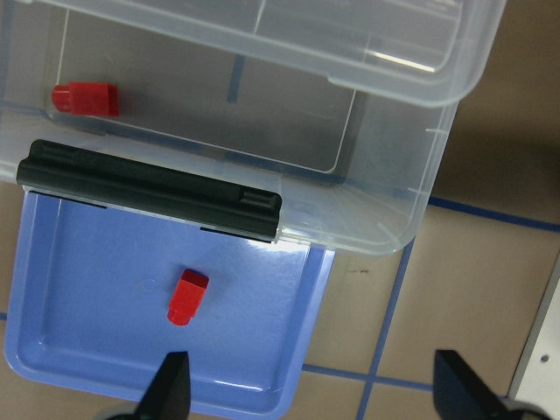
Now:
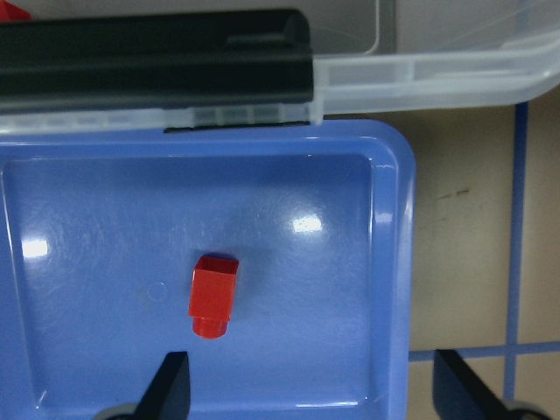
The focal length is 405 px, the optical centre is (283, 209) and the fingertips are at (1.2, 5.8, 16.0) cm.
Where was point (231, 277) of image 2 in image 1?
[202, 290]
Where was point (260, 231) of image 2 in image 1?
[228, 263]
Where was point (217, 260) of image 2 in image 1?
[195, 275]
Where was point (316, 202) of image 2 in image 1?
[270, 255]
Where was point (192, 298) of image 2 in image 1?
[173, 297]
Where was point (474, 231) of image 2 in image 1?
[365, 297]
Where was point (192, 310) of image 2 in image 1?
[170, 304]
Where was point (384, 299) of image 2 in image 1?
[296, 327]
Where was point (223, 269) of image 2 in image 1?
[198, 283]
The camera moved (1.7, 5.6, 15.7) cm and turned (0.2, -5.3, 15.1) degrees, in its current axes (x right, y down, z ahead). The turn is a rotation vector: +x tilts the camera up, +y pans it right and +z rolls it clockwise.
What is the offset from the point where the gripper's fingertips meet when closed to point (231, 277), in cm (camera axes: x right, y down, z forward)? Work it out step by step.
Same point in image 1: (202, 290)
Lens distortion: small
With the camera's turn undone = (202, 290) rotated by (-0.2, 5.3, -15.1) degrees = (264, 304)
Disparity in x = 264 − 231 = 33 px
Pixels from centre = 264 − 283 = -19 px
Depth = (focal length × move right − pixels from centre × move ahead) ÷ disparity = (405 × 1.7 − (-19) × 15.7) ÷ 33 = (688.5 − (-298.3)) ÷ 33 = 986.8 ÷ 33 = 29.9 cm
Right of the camera = (x − centre x) × depth ÷ focal length = (231 − 283) × 29.9 ÷ 405 = -3.8 cm
Down from the camera = (y − centre y) × depth ÷ focal length = (277 − 209) × 29.9 ÷ 405 = 5.0 cm
Offset = (right, down, depth) − fingertips = (-3.8, 5.0, 29.9) − (1.2, 5.8, 16.0) = (-5.0, -0.8, 13.9) cm
Would closing now pinch that exact spot? no
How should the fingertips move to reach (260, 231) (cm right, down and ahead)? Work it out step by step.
Same point in image 1: (228, 263)
Lens distortion: small
With the camera's turn undone = (228, 263) rotated by (-0.2, 5.3, -15.1) degrees = (281, 272)
Disparity in y = 272 − 231 = 41 px
Pixels from centre = 272 − 209 = 63 px
Depth = (focal length × move down − pixels from centre × move ahead) ÷ disparity = (405 × 5.6 − 63 × 15.7) ÷ 41 = (2268 − 989.1) ÷ 41 = 1278.9 ÷ 41 = 31.2 cm
Right of the camera = (x − centre x) × depth ÷ focal length = (260 − 283) × 31.2 ÷ 405 = -1.8 cm
Down from the camera = (y − centre y) × depth ÷ focal length = (231 − 209) × 31.2 ÷ 405 = 1.7 cm
Offset = (right, down, depth) − fingertips = (-1.8, 1.7, 31.2) − (1.2, 5.8, 16.0) = (-3.0, -4.1, 15.2) cm
Would closing now pinch that exact spot? no
